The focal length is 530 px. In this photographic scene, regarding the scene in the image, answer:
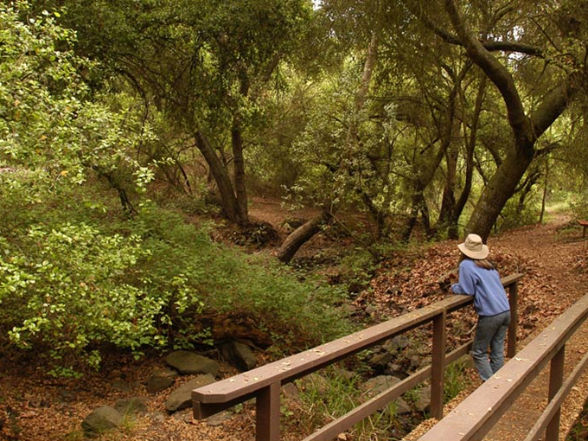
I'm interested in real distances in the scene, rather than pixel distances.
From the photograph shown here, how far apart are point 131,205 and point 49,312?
14.6ft

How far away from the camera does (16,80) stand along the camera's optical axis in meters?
5.07

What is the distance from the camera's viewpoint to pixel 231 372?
28.2 ft

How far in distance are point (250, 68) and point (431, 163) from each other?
7.58 m

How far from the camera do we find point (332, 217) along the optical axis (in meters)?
14.1

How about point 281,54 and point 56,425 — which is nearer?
point 56,425

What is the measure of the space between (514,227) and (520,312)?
16798mm

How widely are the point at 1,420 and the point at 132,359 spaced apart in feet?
7.99

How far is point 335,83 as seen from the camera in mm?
16592

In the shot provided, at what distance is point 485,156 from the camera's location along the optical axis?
2228 centimetres

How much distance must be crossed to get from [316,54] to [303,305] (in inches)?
285

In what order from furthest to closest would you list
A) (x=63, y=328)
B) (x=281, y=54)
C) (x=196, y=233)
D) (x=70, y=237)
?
(x=281, y=54)
(x=196, y=233)
(x=63, y=328)
(x=70, y=237)

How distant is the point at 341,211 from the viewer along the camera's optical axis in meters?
14.6

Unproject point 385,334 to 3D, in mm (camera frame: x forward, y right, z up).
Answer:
(3825, 667, -830)

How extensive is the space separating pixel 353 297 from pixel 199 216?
6.64 meters

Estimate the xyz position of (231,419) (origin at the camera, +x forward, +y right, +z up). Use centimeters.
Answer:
(679, -79, -254)

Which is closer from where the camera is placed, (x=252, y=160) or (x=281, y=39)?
(x=281, y=39)

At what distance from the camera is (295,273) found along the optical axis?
38.0 ft

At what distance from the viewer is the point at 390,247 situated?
45.9 feet

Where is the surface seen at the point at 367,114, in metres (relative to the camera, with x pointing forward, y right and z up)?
(13.80, 1.92, 2.78)

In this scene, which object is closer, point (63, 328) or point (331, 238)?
point (63, 328)

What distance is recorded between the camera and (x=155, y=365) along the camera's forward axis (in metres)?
8.47

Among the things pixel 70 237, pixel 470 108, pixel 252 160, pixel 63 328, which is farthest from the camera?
pixel 252 160
